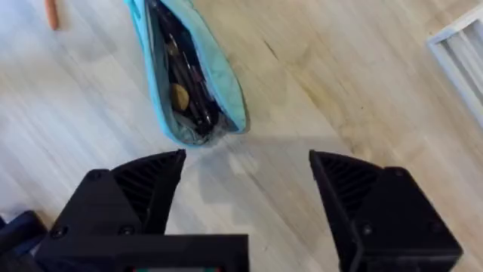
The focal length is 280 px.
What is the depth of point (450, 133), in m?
0.394
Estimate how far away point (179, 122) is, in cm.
33.7
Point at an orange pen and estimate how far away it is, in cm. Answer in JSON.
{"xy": [51, 13], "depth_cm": 38.3}
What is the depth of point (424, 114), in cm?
39.3
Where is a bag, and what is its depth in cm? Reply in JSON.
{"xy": [189, 75], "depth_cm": 35.4}
